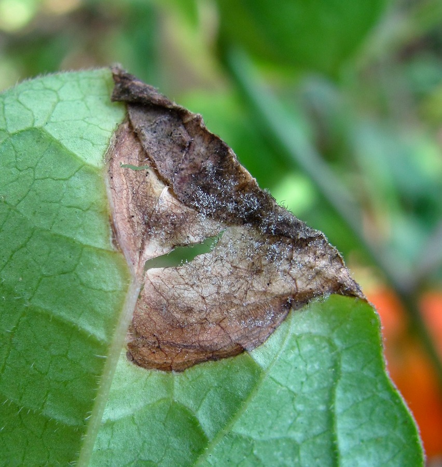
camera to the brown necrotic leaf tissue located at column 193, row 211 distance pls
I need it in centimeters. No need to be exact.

6 cm

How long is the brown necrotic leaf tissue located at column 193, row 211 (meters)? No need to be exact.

0.03 m

